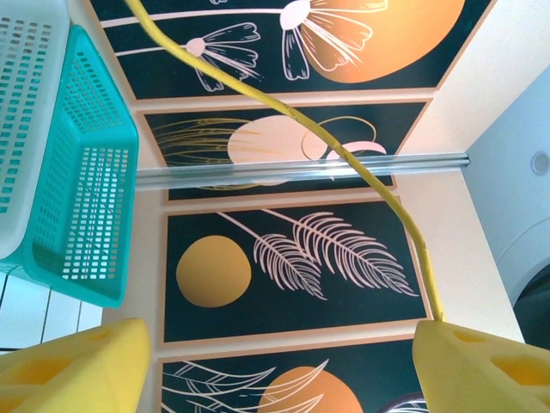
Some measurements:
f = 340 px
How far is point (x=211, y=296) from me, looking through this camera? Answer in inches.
The depth is 31.6 in.
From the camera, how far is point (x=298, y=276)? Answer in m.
About 0.828 m.
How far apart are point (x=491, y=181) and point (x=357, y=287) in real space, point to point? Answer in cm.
Somewhere around 187.3 cm.
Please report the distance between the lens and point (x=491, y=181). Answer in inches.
The camera is 86.5 in from point (x=491, y=181).
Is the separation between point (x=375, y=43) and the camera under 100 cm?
Yes.
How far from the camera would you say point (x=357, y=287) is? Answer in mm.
Roughly 820 mm from the viewpoint.
